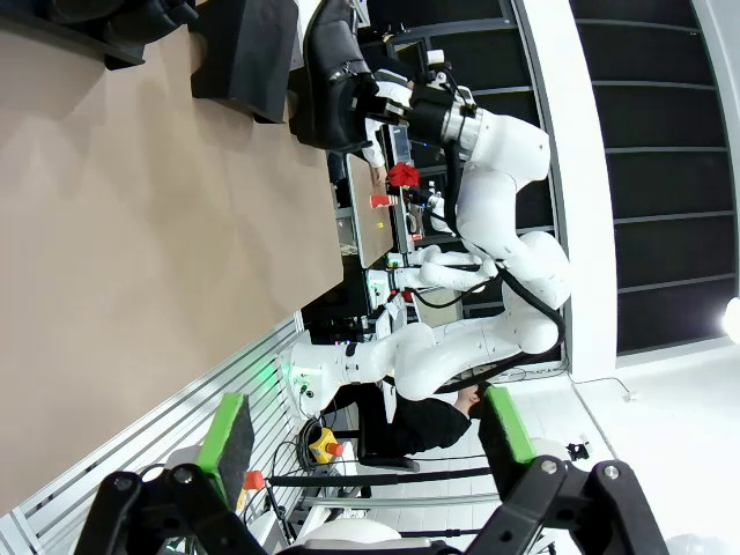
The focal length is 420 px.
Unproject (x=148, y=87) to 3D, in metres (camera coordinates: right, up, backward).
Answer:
(-0.279, 0.250, -0.441)

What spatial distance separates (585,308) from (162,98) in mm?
4199

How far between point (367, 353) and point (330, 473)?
1.309 ft

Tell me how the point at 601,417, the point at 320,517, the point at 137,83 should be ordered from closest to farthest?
1. the point at 137,83
2. the point at 320,517
3. the point at 601,417

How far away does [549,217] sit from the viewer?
13.328 ft

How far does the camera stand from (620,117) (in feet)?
11.224

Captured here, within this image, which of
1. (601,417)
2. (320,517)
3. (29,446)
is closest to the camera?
(29,446)

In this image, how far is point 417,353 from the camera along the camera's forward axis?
99.6 cm

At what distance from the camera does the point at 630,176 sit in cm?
354.0

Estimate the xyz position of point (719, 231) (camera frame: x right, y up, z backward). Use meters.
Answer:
(3.833, 0.569, -3.400)

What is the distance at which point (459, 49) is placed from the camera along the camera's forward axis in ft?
12.743

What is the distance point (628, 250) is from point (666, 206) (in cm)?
65.0

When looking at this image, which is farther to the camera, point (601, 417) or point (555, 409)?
point (555, 409)

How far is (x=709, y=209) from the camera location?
132.97 inches

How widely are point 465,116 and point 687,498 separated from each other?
9.735 ft

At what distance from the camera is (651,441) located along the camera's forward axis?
2.645 meters

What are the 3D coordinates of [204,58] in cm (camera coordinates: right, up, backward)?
(-26.2, 35.9, -56.5)

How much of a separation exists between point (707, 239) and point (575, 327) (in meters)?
1.858

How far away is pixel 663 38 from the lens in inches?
119.93

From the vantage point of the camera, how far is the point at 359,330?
2150 millimetres

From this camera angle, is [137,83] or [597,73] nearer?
[137,83]

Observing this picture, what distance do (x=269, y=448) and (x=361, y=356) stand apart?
330 millimetres

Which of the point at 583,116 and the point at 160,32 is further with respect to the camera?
the point at 583,116
